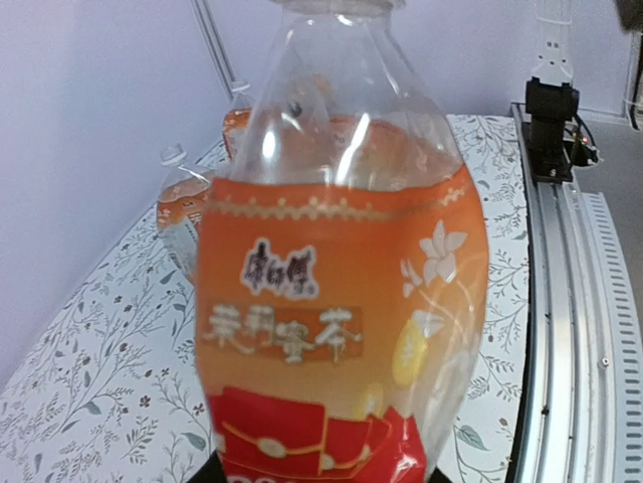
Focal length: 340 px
- How far back from the lens is the point at (115,62)?
- 22.4 in
- From the camera, how far is the point at (489,350)?
- 11.5 in
- How far off is the point at (40,356) from whoever took this picture?
- 16.8 in
- Guess how far the point at (526,275) is from the lens.
- 13.4 in
- How far apart are the point at (214,157) and the point at (40,356) in real space, point to point?
- 22.8 in
